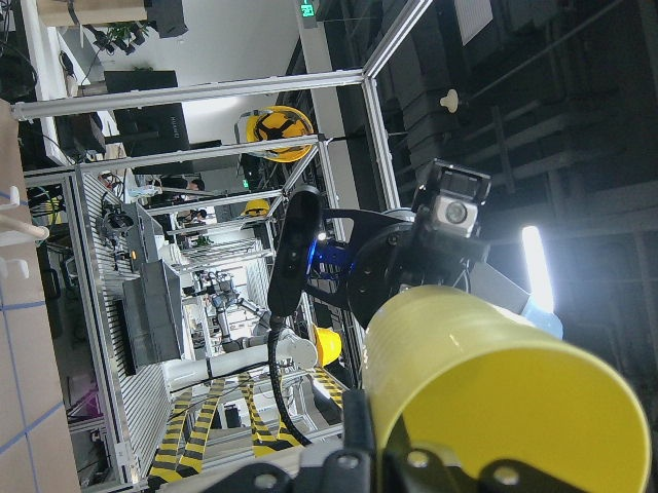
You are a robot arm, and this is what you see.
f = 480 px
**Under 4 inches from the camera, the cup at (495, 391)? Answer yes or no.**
No.

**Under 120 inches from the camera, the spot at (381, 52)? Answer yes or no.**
Yes.

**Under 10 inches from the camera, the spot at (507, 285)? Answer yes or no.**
No.

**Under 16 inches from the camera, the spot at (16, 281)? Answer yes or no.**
No.

